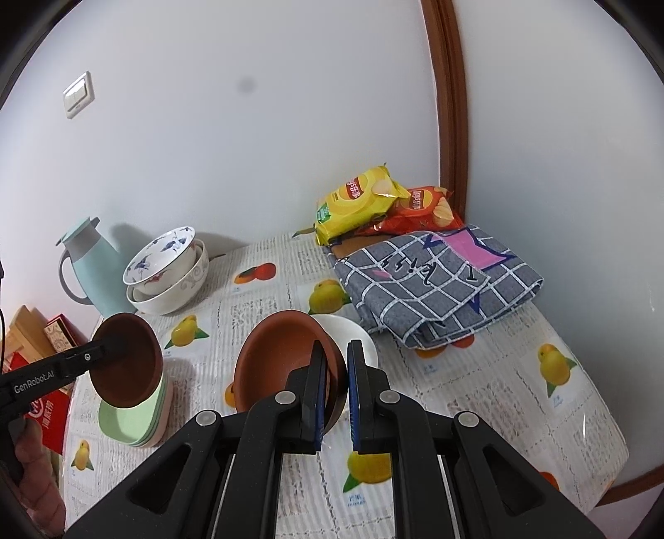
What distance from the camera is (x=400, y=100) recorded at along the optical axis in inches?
17.50

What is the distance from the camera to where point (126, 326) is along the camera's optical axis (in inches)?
5.56

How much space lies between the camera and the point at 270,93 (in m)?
0.380

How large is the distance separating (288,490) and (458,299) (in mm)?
298

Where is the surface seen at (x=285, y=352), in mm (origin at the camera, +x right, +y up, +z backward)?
(-27, -36, -128)

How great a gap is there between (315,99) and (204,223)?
352mm

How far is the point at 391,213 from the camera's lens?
444mm

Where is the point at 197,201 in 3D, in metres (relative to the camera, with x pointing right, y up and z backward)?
(-0.298, 0.173, -0.466)

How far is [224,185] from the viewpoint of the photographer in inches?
18.40

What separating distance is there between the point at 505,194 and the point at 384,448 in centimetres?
54.9

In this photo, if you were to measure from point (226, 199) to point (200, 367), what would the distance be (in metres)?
0.346

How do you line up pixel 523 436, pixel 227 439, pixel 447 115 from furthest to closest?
pixel 447 115 > pixel 523 436 > pixel 227 439

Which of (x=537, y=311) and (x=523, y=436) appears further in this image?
(x=537, y=311)

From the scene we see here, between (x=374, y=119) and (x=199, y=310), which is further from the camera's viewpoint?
(x=374, y=119)

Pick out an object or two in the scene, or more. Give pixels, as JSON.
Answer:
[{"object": "stacked green plates", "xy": [129, 423]}]

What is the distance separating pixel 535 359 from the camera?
237 millimetres

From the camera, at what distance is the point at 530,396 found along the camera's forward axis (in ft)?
0.681

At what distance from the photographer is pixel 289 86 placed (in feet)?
1.246
